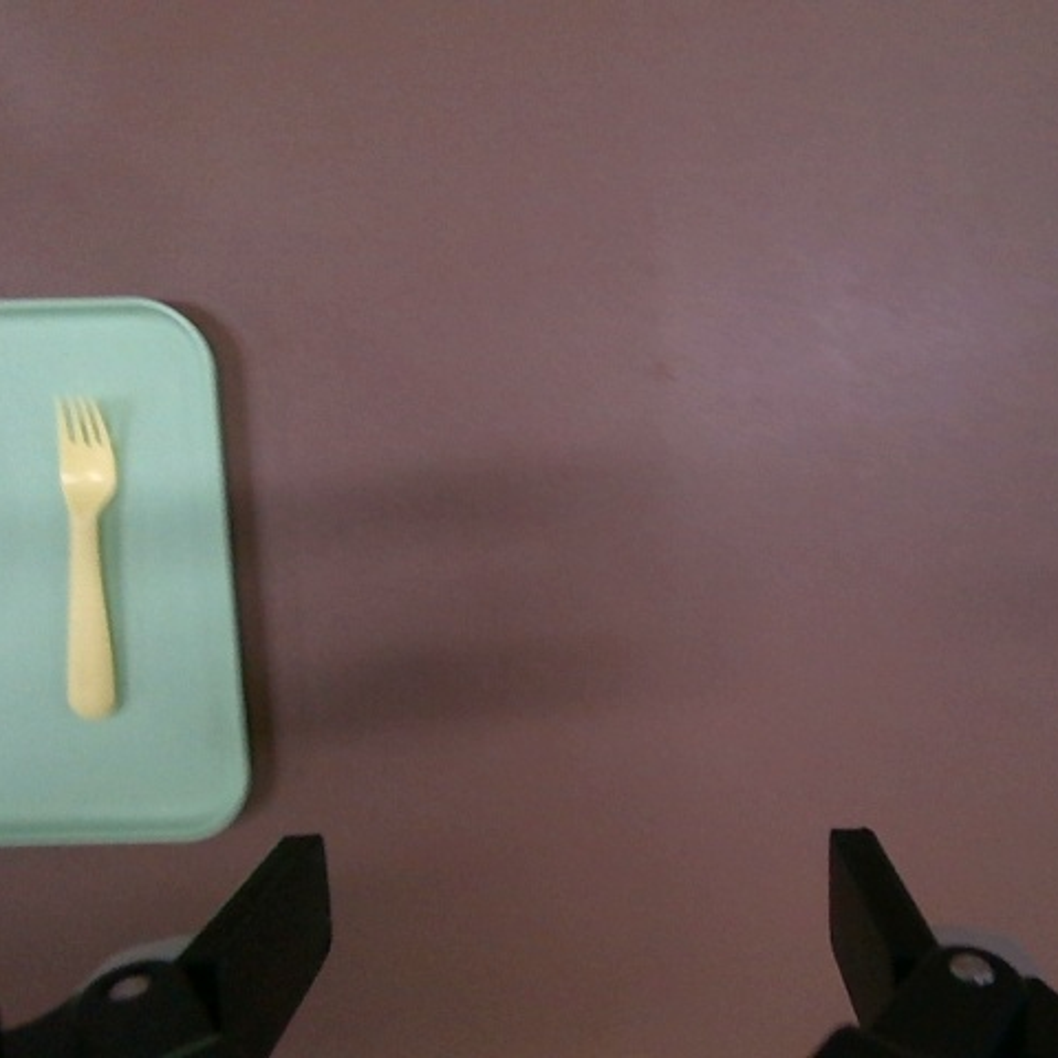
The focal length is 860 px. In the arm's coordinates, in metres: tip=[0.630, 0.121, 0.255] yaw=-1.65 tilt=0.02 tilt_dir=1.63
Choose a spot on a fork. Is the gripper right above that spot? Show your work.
Fork: at (84, 441)
Where the gripper would land: (620, 591)
Error right in the picture ≈ -0.255 m
Error up in the picture ≈ 0.077 m
Picture right, in the arm's axes = (cos(yaw), sin(yaw)) = (cos(-1.65), sin(-1.65)) = (-0.079, -0.997)
Picture up, in the arm's axes = (-sin(yaw), cos(yaw)) = (0.997, -0.079)
Move = error right * picture right + error up * picture up = -0.255 * (-0.079, -0.997) + 0.077 * (0.997, -0.079) = (0.097, 0.248) m
New position = tip + move = (0.630, 0.121) + (0.097, 0.248) = (0.727, 0.369) m
Distance to move = sqrt(0.097^2 + 0.248^2) = 0.266 m
Lined up (within 0.02 m)? 0.266 >= 0.02, so no
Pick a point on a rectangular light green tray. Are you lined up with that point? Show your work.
Rectangular light green tray: at (20, 772)
Where the gripper would land: (620, 591)
Error right in the picture ≈ -0.304 m
Error up in the picture ≈ -0.089 m
Picture right, in the arm's axes = (cos(yaw), sin(yaw)) = (cos(-1.65), sin(-1.65)) = (-0.079, -0.997)
Picture up, in the arm's axes = (-sin(yaw), cos(yaw)) = (0.997, -0.079)
Move = error right * picture right + error up * picture up = -0.304 * (-0.079, -0.997) + (-0.089) * (0.997, -0.079) = (-0.065, 0.310) m
New position = tip + move = (0.630, 0.121) + (-0.065, 0.310) = (0.565, 0.431) m
Distance to move = sqrt((-0.065)^2 + 0.310^2) = 0.317 m
Lined up (within 0.02 m)? 0.317 >= 0.02, so no
